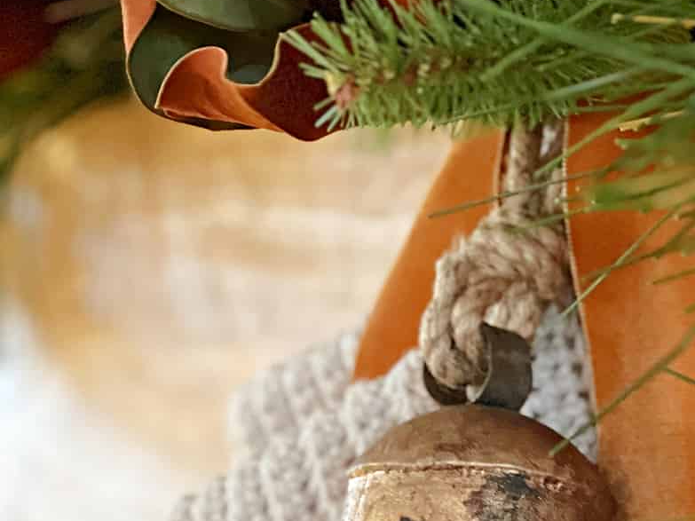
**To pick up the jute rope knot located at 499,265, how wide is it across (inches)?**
1.8

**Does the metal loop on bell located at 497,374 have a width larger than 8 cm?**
Nope.

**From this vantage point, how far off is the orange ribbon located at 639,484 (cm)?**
73.6

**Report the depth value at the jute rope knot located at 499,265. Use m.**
0.738

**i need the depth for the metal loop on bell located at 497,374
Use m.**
0.720

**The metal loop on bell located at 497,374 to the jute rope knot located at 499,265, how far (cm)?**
4.4

